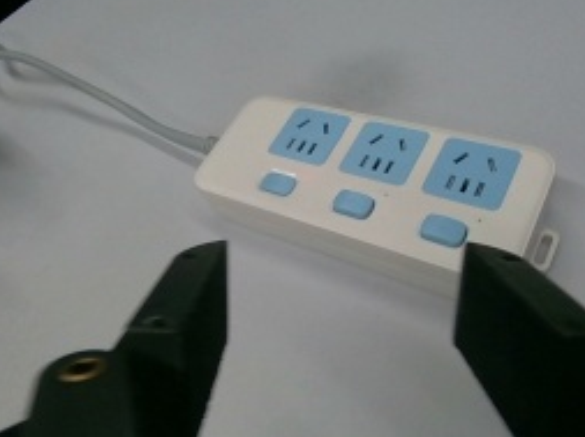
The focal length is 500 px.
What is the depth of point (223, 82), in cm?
35.2
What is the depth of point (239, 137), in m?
0.274
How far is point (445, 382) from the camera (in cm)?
20.3
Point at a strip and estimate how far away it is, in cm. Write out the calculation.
Location: (375, 190)
Edge pixels: (202, 163), (535, 229)
Apparent size = √((535 - 202)² + (229 - 163)²) = 339 px
Physical size ≈ 16.5 cm
Depth = focal length · physical size / apparent size = 500 · 16.5 / 339 = 24.3 cm
